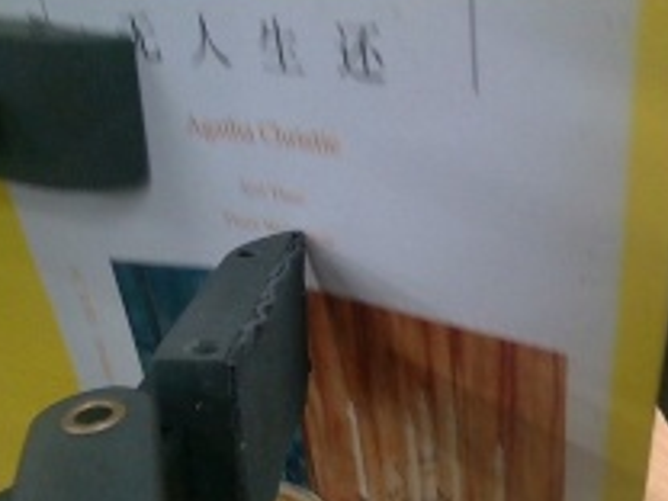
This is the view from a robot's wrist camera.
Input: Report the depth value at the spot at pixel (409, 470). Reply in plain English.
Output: Estimated at 131 millimetres.
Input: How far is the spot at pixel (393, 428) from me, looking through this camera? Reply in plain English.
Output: Depth: 129 millimetres.
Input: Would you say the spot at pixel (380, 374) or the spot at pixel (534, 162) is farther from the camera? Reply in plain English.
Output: That's the spot at pixel (380, 374).
